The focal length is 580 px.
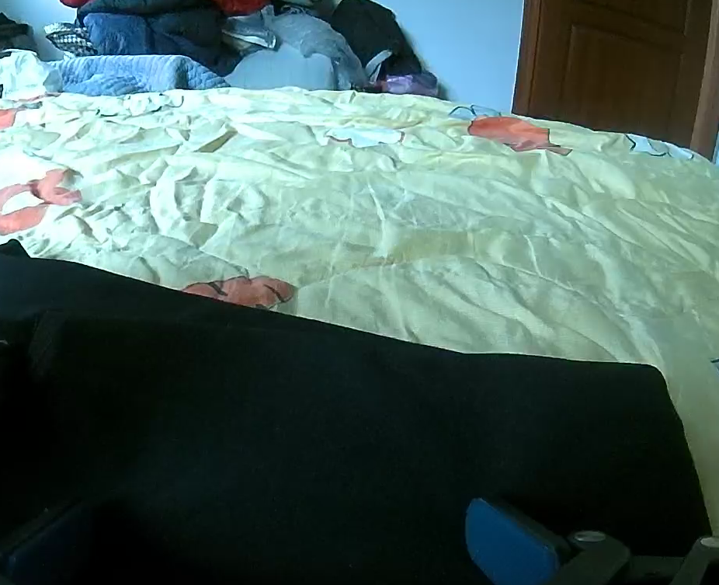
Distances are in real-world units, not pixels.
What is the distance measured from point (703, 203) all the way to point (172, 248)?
393mm

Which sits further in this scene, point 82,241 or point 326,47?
point 326,47

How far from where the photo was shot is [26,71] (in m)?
0.805

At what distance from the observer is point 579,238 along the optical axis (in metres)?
0.317

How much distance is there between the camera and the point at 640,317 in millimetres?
242

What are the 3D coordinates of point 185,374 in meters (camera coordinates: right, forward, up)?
(-0.050, 0.162, -0.023)

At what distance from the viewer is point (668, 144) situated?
0.572 m

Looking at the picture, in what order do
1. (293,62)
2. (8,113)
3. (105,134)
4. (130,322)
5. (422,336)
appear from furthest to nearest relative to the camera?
(293,62), (8,113), (105,134), (422,336), (130,322)

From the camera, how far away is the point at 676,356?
212 mm

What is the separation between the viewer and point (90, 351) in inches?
6.62

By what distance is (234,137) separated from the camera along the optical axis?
46.0 centimetres

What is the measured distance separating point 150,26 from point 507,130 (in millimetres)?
1442

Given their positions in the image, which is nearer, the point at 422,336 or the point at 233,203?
the point at 422,336

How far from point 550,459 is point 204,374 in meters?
0.101

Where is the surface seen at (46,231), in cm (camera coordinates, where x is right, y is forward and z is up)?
(-17.4, 29.2, 3.9)

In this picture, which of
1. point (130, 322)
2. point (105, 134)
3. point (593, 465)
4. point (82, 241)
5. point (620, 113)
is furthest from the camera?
point (620, 113)

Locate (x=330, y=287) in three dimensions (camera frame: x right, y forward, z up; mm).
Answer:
(-12, 249, 2)

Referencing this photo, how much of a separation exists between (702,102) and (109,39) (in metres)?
1.637

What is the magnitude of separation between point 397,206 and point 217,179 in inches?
4.70

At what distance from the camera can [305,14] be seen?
6.233 feet

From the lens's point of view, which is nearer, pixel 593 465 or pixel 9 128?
pixel 593 465

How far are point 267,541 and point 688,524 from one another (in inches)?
4.52

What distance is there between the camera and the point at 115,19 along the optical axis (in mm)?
1544
